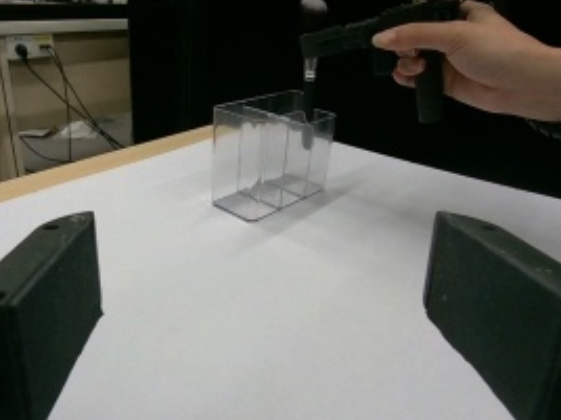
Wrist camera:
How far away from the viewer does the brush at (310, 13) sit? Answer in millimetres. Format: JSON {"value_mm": 447}
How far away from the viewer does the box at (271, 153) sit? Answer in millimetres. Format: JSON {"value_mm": 421}
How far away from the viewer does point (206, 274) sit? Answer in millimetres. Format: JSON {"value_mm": 352}
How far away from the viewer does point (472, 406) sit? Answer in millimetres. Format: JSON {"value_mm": 269}
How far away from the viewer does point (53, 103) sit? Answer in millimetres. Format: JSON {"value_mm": 1603}
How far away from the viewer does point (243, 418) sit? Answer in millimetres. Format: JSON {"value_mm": 240}
